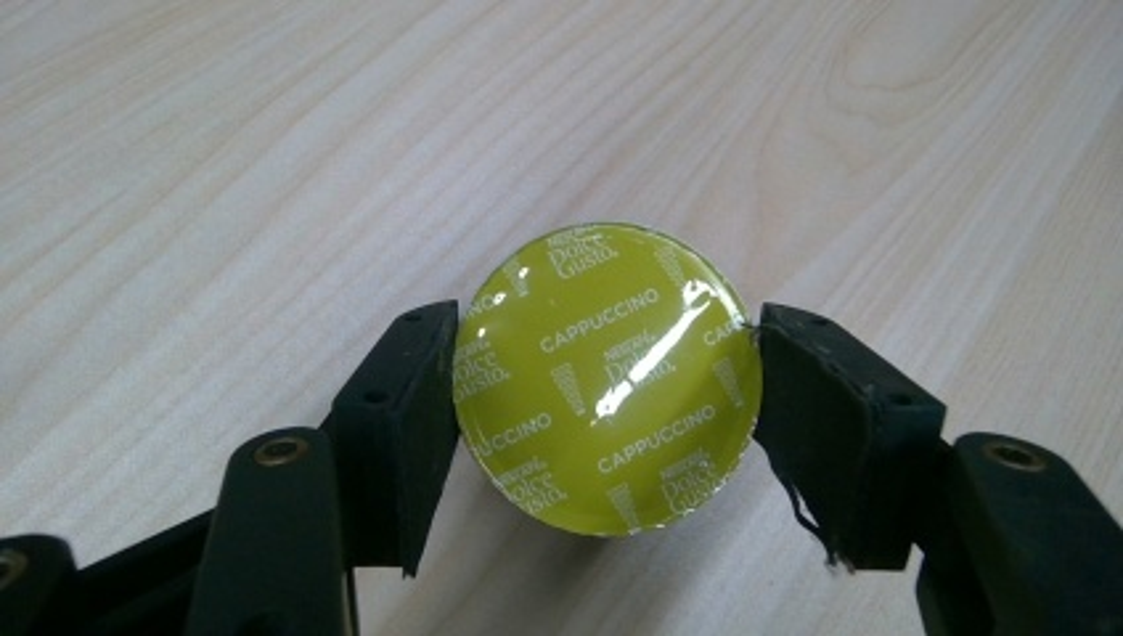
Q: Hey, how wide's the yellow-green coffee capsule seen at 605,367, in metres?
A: approximately 0.046 m
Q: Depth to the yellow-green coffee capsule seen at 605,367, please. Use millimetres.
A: approximately 84 mm
